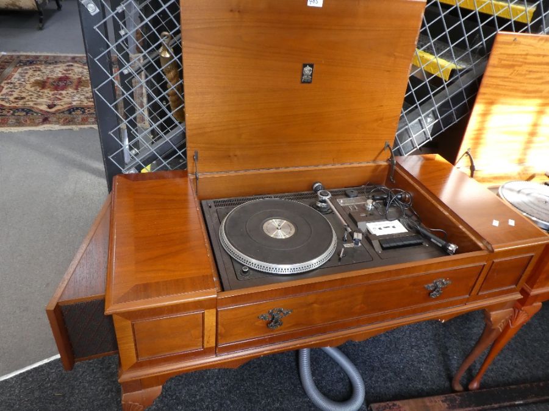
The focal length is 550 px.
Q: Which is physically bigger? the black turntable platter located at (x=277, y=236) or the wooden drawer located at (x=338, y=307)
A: the wooden drawer
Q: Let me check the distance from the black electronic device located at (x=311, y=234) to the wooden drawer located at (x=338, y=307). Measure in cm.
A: 20 cm
